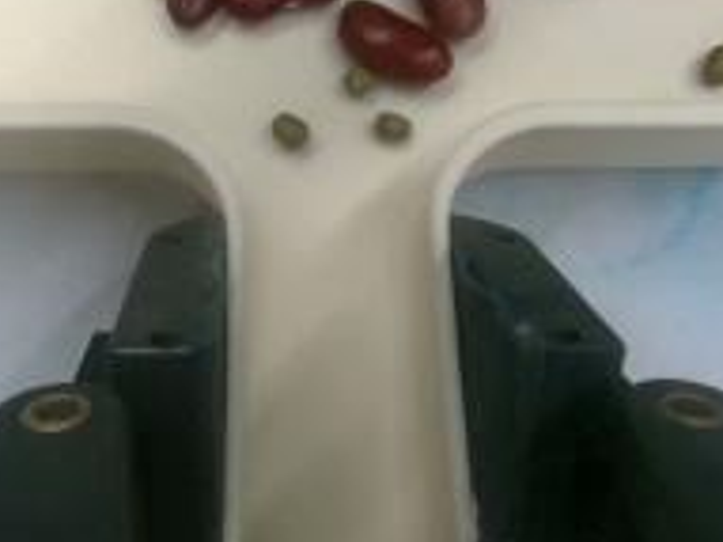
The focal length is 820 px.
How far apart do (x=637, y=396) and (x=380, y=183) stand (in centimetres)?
4.8

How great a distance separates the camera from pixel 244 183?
0.109m

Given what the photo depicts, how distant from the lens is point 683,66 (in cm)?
12.2

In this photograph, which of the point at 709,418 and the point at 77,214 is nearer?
the point at 709,418

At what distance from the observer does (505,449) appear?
0.079 meters

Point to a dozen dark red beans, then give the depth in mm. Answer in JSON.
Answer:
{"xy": [395, 39], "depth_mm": 111}

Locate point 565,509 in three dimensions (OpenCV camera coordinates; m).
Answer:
(0.019, 0.022, 0.077)

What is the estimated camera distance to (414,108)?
0.114 metres

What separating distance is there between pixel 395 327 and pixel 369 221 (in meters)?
0.014

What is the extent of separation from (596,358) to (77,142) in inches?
2.41

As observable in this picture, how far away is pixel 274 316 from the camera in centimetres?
10.5

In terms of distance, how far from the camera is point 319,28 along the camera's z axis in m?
0.117

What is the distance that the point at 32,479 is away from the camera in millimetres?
60

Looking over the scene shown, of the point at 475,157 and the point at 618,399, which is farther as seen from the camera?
the point at 475,157

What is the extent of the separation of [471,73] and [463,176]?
23 millimetres

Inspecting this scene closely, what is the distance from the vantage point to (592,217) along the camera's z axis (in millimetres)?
122

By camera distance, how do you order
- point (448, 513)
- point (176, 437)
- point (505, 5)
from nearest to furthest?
point (176, 437) < point (448, 513) < point (505, 5)

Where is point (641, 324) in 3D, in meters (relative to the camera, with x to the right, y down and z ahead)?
(0.039, 0.008, 0.119)
